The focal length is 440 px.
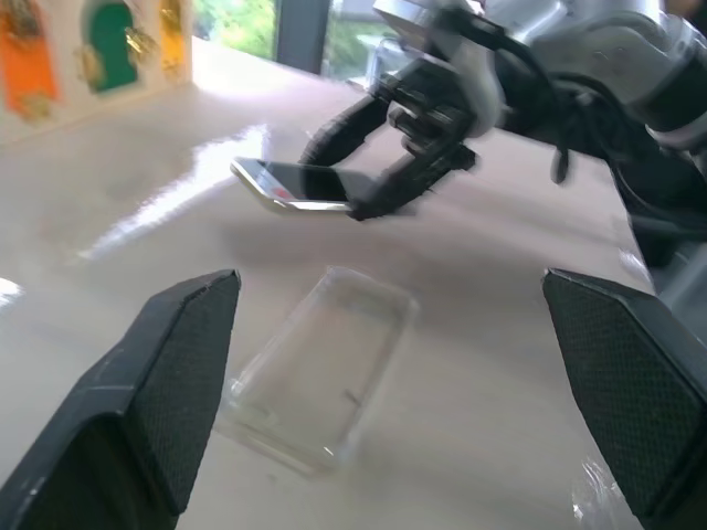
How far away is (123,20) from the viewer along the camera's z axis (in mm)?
371

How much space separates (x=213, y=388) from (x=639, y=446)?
7.3 centimetres

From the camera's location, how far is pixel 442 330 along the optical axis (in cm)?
25.3

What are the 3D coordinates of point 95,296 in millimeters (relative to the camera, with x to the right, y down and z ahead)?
(-134, 16, 224)

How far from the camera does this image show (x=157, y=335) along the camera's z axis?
0.219ft

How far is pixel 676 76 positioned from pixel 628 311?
0.276 metres

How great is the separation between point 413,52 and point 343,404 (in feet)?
0.694

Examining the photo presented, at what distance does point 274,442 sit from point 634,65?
293 mm

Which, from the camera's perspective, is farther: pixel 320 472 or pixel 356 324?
pixel 356 324

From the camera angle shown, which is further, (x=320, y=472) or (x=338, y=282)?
(x=338, y=282)

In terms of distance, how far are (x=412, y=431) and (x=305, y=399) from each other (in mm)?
50

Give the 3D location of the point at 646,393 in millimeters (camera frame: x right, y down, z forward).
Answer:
(44, 19, 65)

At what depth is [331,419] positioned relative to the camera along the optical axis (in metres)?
0.190

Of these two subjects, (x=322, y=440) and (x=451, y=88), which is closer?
(x=322, y=440)

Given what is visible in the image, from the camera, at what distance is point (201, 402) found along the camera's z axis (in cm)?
7.6

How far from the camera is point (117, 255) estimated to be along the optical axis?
25.6 centimetres

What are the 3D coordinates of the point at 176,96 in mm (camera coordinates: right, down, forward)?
(-208, -200, 507)

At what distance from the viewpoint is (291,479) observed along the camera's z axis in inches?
6.42

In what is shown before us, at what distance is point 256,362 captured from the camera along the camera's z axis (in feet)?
0.682

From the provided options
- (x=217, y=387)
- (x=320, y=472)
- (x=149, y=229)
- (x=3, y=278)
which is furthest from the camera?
(x=149, y=229)

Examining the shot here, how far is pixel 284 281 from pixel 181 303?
0.191 m

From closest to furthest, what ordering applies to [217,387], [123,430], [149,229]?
[123,430] < [217,387] < [149,229]

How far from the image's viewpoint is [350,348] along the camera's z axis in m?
0.229
